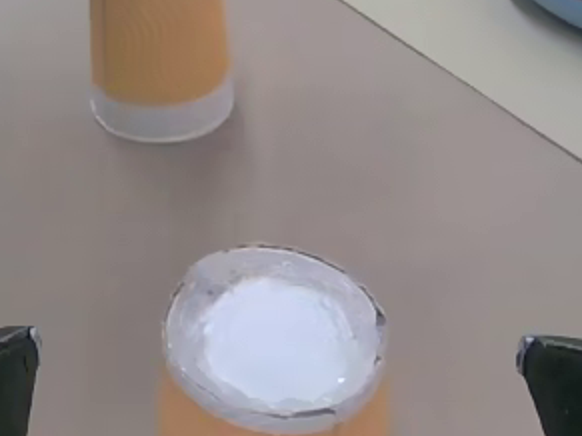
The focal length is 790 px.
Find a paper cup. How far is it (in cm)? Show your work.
Location: (161, 51)
Edge pixels: (90, 23), (222, 20)
Apparent size = √((222 − 90)² + (23 − 20)²) = 132 px
True size ≈ 6.0 cm
Distance = focal length × true size ÷ apparent size = 790 × 6.0 ÷ 132 = 35.9 cm
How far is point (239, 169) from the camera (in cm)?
36.3
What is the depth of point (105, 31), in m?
0.358
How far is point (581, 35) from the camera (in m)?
0.448
